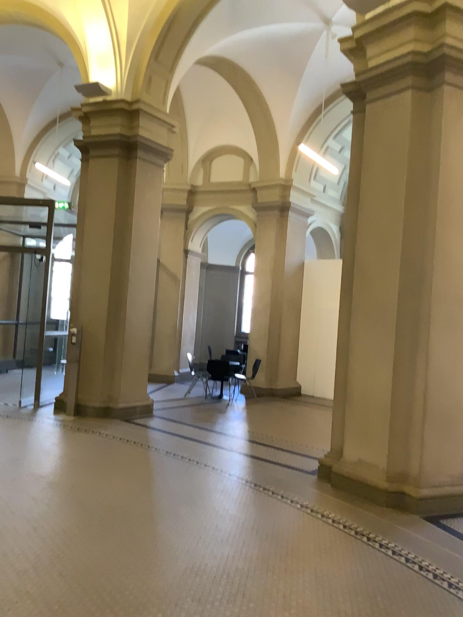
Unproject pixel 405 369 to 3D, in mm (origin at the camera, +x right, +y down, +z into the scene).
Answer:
(1638, 629, 4820)

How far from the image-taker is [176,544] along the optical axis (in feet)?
11.7

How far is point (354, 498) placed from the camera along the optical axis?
4777 mm

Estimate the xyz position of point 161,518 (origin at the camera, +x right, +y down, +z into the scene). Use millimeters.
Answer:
(-537, 1685, 3996)

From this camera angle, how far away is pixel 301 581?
3215mm

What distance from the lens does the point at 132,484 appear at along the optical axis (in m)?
4.68

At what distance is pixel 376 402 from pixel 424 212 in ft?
6.11

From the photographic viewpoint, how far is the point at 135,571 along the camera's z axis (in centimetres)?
315

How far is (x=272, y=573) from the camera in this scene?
3.27 metres

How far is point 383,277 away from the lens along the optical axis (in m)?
5.00

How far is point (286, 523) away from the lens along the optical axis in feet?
13.5

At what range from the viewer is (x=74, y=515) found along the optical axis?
12.8ft

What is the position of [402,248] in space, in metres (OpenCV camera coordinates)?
(1.65, -0.51, 4.92)

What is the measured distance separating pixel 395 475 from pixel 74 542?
2.94 metres
